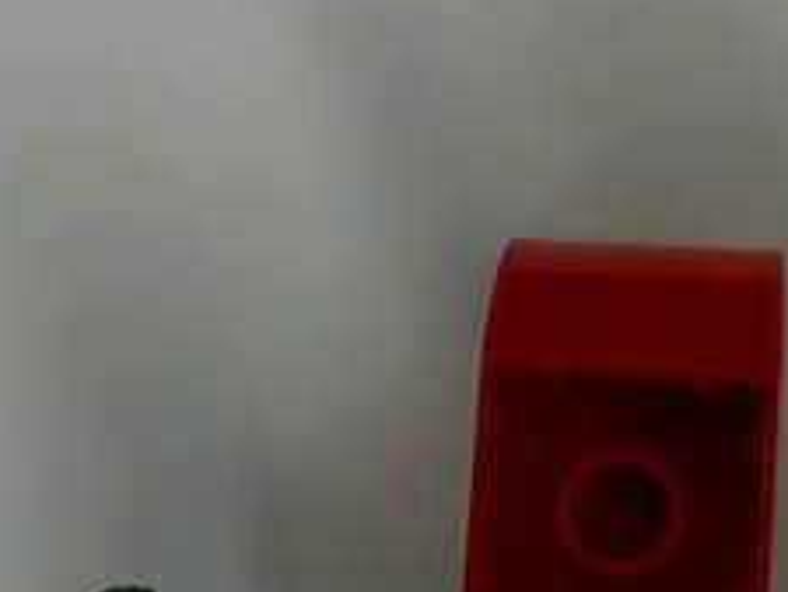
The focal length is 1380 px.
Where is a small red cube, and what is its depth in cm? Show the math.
Location: (625, 443)
Edge pixels: (471, 509), (768, 527)
Size in pixels = sqrt((768 - 471)^2 + (527 - 509)^2) = 298 px
Physical size: about 3.2 cm
Depth = focal length * physical size / size in pixels = 1380 * 3.2 / 298 = 14.8 cm
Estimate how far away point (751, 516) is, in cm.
14.5
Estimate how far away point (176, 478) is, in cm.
17.3
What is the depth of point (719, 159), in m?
0.17
